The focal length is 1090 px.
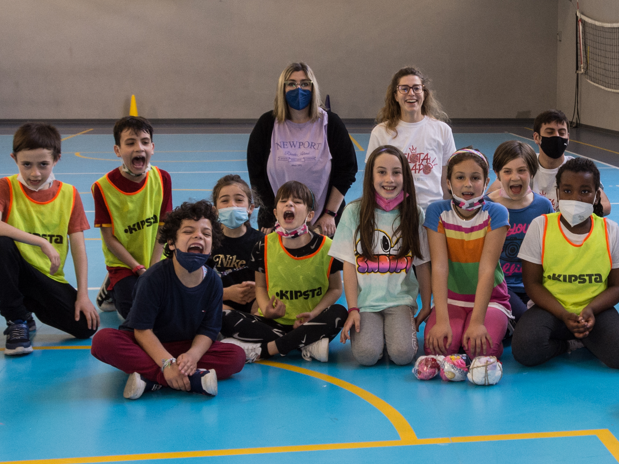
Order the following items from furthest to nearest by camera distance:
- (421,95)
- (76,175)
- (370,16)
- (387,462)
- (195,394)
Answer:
(370,16)
(76,175)
(421,95)
(195,394)
(387,462)

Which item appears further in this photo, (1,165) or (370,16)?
(370,16)

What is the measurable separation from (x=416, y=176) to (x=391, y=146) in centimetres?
101

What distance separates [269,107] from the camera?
21.8 m

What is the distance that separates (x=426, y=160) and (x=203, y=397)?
6.79 feet

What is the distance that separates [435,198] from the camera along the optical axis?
575 centimetres

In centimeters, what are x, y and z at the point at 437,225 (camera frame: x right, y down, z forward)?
(58, -3, 488)

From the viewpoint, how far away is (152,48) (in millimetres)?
21381

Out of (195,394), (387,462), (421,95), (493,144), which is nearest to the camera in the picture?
(387,462)

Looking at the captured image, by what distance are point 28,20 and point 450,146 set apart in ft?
54.8

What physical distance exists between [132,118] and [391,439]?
2544 mm

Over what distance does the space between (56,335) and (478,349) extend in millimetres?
2250

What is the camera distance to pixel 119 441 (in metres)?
4.04

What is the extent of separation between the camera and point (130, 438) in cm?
407

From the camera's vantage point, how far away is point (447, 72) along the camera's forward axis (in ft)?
70.4

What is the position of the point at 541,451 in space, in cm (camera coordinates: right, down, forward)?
(80, 76, 371)

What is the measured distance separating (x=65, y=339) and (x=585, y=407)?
269 centimetres

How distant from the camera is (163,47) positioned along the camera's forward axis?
21.3m

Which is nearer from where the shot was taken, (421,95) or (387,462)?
(387,462)

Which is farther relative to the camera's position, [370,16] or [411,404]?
[370,16]

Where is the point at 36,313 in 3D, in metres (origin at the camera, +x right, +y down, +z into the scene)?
(-1.33, 0.41, 5.74)

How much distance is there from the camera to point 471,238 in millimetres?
4857

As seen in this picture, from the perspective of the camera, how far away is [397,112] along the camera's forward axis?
5.96 metres
